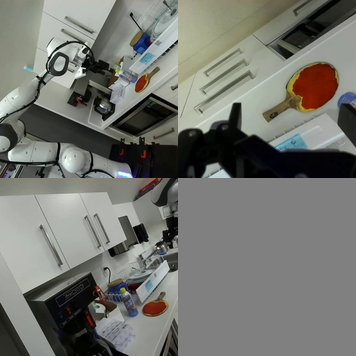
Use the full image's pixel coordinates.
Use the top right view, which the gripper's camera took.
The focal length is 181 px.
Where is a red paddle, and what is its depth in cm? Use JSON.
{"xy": [316, 84], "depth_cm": 53.9}
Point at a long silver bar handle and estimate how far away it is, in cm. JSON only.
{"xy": [222, 93], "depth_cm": 63.0}
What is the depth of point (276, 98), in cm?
54.5
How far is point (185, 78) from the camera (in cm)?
144.9
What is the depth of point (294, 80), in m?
0.520
